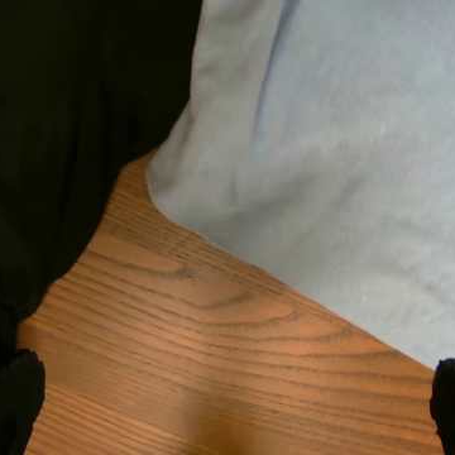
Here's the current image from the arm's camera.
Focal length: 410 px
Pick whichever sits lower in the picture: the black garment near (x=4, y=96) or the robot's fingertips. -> the robot's fingertips
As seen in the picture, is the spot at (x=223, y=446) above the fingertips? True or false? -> false
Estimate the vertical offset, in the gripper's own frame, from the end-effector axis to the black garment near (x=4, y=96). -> 4.3 cm up
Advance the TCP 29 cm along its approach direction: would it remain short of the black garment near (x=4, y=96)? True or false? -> false
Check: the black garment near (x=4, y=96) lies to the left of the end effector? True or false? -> true
